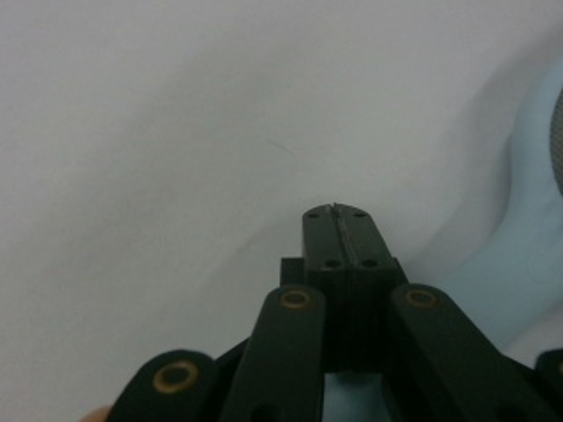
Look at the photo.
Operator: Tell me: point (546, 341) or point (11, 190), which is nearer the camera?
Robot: point (546, 341)
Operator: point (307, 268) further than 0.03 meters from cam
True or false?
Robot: true
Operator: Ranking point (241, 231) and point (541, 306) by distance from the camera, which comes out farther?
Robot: point (241, 231)
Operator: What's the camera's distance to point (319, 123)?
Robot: 0.124 meters
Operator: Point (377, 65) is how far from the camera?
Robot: 0.126 meters
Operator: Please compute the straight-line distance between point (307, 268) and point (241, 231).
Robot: 0.048 meters
